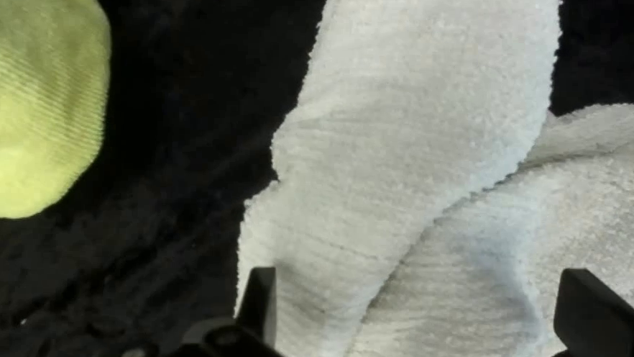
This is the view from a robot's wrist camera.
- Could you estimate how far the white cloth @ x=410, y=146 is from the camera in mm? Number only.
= 156
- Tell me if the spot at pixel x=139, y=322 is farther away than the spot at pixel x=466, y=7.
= yes
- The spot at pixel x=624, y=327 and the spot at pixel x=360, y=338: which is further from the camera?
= spot at pixel x=360, y=338
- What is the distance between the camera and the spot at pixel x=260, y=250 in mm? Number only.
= 167
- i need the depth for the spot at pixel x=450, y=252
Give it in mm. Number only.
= 159
